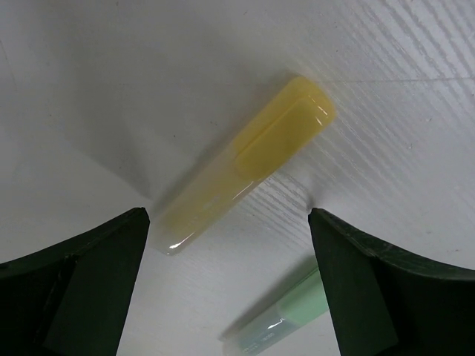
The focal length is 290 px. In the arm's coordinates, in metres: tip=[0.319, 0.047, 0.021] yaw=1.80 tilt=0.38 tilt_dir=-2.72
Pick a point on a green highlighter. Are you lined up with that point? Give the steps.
Green highlighter: pixel (286, 314)
Where the gripper would land: (228, 213)
Error right in the picture: about 0.034 m
Error up in the picture: about -0.071 m
Picture right, in the arm's axes = (cos(yaw), sin(yaw)) = (cos(1.80), sin(1.80)) = (-0.227, 0.974)
Picture up, in the arm's axes = (-sin(yaw), cos(yaw)) = (-0.974, -0.227)
Move = error right * picture right + error up * picture up = 0.034 * (-0.227, 0.974) + (-0.071) * (-0.974, -0.227) = (0.061, 0.049) m
Goal = tip + move = (0.319, 0.047) + (0.061, 0.049) = (0.380, 0.096) m
Distance to move = sqrt(0.061^2 + 0.049^2) = 0.078 m
Lined up (within 0.02 m)? 0.078 >= 0.02, so no
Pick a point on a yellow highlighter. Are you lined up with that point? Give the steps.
Yellow highlighter: pixel (246, 163)
Where the gripper would land: (228, 213)
Error right in the picture: about 0.009 m
Error up in the picture: about 0.034 m
Picture right, in the arm's axes = (cos(yaw), sin(yaw)) = (cos(1.80), sin(1.80)) = (-0.227, 0.974)
Picture up, in the arm's axes = (-sin(yaw), cos(yaw)) = (-0.974, -0.227)
Move = error right * picture right + error up * picture up = 0.009 * (-0.227, 0.974) + 0.034 * (-0.974, -0.227) = (-0.035, 0.001) m
Goal = tip + move = (0.319, 0.047) + (-0.035, 0.001) = (0.284, 0.048) m
Distance to move = sqrt((-0.035)^2 + 0.001^2) = 0.035 m
Lined up (within 0.02 m)? 0.035 >= 0.02, so no
